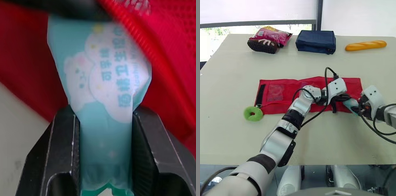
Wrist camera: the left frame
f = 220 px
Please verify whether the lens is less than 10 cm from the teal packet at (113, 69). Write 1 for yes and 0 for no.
1

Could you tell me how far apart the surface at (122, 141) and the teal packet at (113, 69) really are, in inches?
It's about 0.9 in.

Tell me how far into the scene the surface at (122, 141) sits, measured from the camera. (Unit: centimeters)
Looks like 7.1 cm.

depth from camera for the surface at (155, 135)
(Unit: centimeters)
I'd say 6.6 cm.

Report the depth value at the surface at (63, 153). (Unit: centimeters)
Depth: 6.0 cm.

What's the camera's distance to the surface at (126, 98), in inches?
2.8 in.

